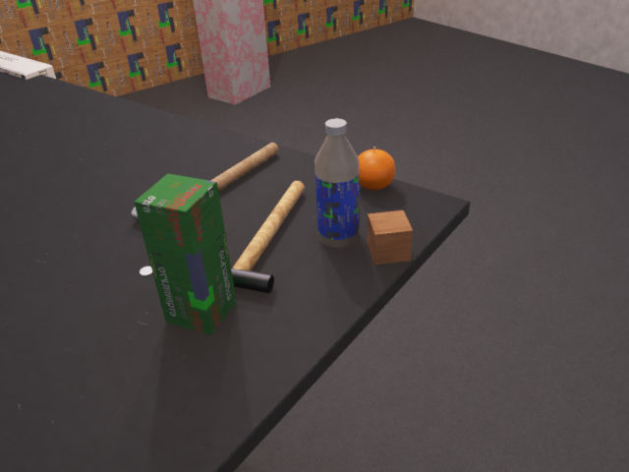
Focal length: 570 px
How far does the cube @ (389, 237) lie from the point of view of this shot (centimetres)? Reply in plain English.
The camera depth at the cube @ (389, 237) is 84.1 centimetres.

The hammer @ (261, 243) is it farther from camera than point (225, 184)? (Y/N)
N

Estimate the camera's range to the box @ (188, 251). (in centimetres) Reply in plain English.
Along the camera's viewing axis, the box @ (188, 251) is 68.0 centimetres out.

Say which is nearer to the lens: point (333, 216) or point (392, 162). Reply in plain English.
Of point (392, 162) and point (333, 216), the one nearer the lens is point (333, 216).

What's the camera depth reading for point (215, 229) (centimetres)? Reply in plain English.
The camera sees point (215, 229) at a depth of 71.7 centimetres.

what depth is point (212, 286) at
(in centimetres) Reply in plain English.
From the look of it, point (212, 286) is 73.7 centimetres from the camera.

